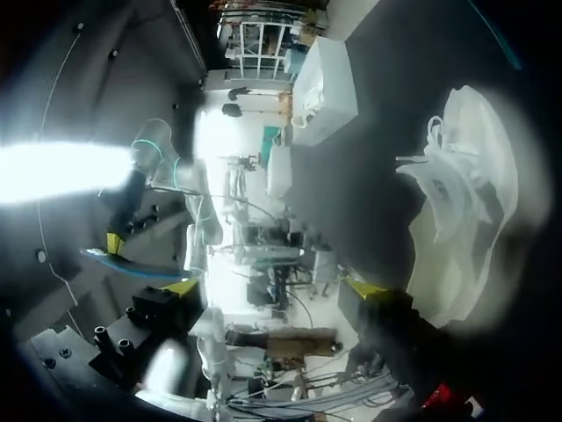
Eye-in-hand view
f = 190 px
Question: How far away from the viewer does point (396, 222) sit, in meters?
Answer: Point (396, 222) sits about 0.299 meters away.

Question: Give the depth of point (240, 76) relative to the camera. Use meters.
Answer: Its depth is about 4.153 meters.

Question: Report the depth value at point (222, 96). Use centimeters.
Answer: Close to 426.4 centimeters.

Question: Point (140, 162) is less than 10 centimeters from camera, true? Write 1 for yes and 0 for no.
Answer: 0

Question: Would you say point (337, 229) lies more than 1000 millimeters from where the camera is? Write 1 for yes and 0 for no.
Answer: 0

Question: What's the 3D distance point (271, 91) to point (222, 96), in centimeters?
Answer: About 136.3 centimeters, straight-line.

